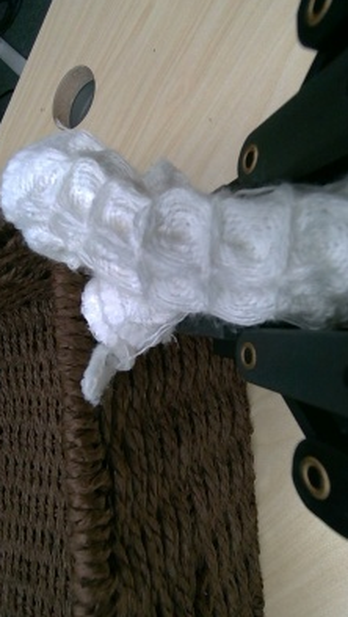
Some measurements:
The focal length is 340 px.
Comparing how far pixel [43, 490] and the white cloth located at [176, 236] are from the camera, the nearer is the white cloth located at [176, 236].
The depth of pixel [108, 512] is 8.4 cm.
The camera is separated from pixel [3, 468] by 28.9 cm.
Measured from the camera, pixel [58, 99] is 28.6 cm away.
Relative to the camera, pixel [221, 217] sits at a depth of 6.6 cm.
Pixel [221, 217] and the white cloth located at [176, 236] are 0.9 cm apart.
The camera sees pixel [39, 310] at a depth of 27.0 cm.
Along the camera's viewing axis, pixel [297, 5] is 17.9 cm out.
